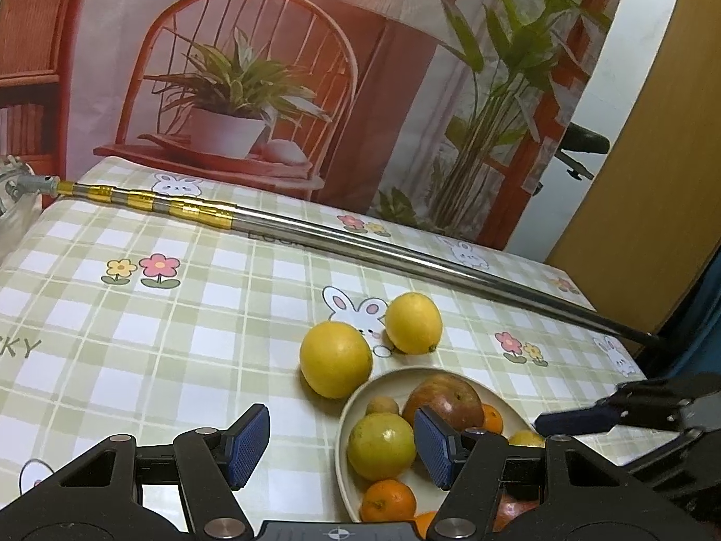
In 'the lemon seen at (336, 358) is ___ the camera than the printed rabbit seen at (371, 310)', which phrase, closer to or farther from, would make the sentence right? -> closer to
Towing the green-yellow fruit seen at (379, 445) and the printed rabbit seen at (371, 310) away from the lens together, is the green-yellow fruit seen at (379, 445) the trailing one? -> yes
